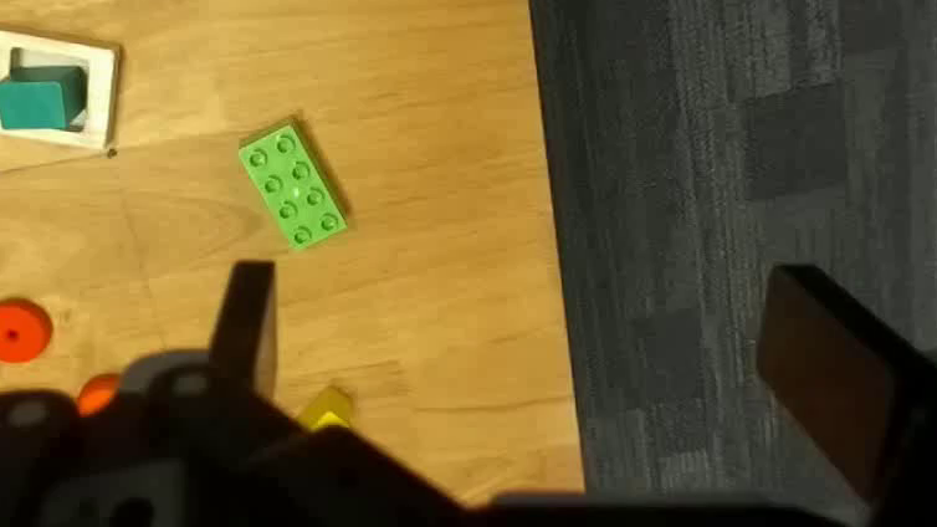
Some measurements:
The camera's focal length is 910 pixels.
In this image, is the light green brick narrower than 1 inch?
no
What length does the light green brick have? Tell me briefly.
Roughly 2.7 inches at its longest.
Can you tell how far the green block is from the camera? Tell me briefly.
Roughly 17.3 inches.
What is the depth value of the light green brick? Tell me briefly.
Roughly 18.7 inches from the viewpoint.
